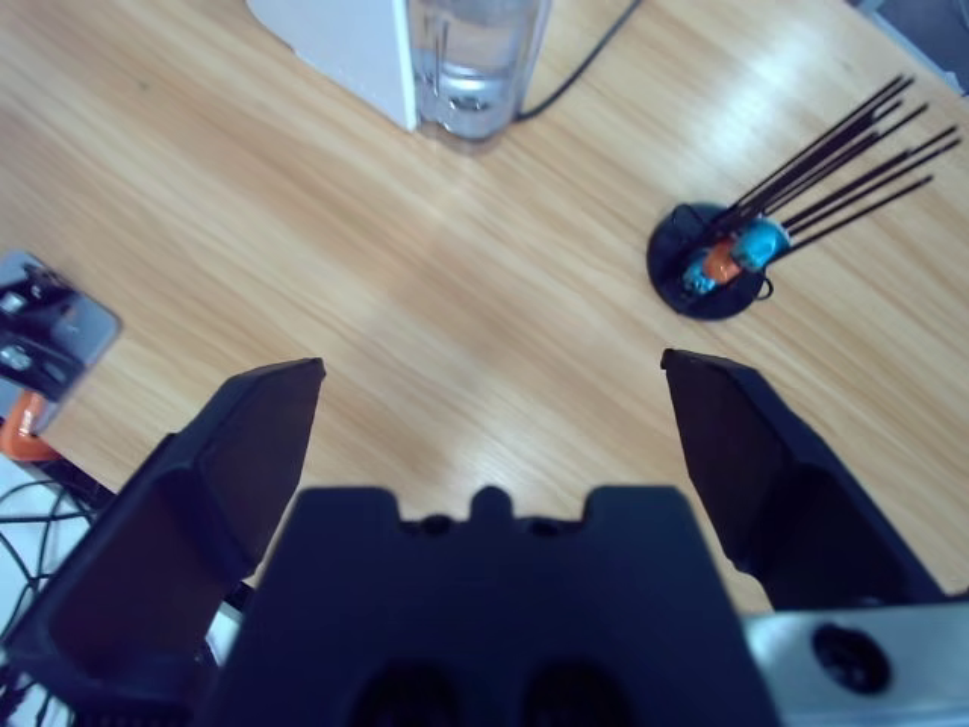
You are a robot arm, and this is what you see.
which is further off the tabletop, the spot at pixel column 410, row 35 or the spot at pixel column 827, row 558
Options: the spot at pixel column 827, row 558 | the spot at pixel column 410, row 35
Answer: the spot at pixel column 827, row 558
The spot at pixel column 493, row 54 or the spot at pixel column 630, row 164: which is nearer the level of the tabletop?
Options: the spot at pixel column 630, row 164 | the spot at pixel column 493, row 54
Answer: the spot at pixel column 630, row 164
